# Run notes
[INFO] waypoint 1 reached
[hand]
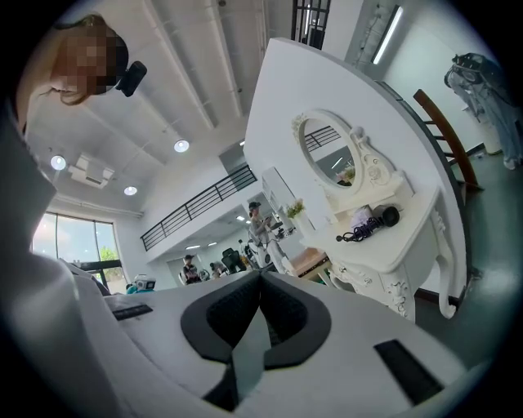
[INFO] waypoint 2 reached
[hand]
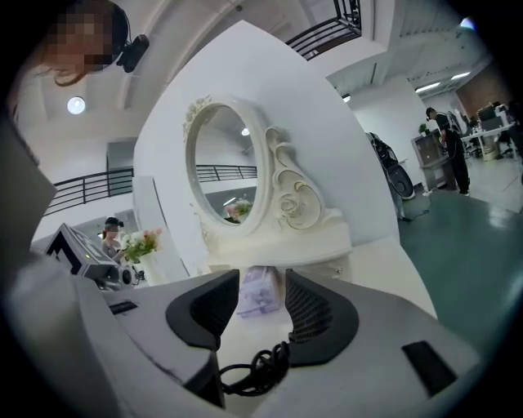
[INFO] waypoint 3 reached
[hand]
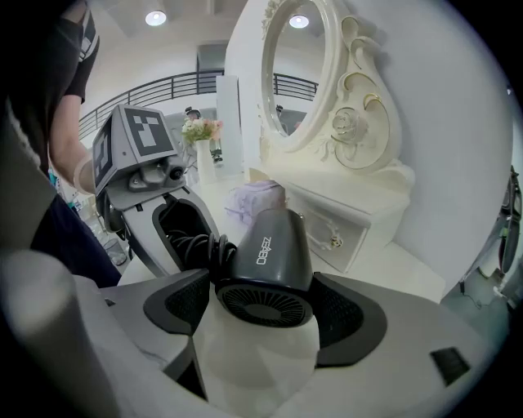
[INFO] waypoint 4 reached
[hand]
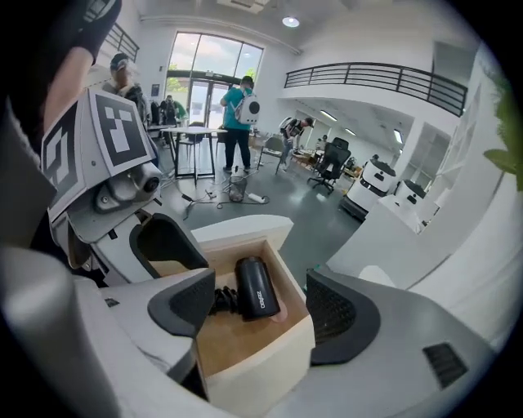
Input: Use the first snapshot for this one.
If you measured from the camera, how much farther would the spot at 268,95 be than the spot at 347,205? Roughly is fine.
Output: 5 inches
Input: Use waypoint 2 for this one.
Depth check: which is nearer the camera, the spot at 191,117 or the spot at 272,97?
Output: the spot at 272,97
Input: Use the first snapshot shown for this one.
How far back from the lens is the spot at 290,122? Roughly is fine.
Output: 37 inches
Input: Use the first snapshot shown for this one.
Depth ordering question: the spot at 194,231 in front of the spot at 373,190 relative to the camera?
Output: nope
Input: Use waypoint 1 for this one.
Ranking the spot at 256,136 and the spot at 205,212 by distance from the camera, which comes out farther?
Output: the spot at 205,212
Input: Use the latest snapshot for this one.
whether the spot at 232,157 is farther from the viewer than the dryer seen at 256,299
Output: yep
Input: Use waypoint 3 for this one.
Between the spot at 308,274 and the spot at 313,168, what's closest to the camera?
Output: the spot at 308,274
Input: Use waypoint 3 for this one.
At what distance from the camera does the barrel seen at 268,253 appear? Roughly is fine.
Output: 4 inches
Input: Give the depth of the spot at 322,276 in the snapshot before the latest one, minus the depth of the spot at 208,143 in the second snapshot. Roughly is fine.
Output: -18 inches
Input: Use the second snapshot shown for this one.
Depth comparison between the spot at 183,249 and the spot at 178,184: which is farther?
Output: the spot at 183,249
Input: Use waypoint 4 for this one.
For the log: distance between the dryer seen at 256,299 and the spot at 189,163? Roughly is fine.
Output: 104 inches
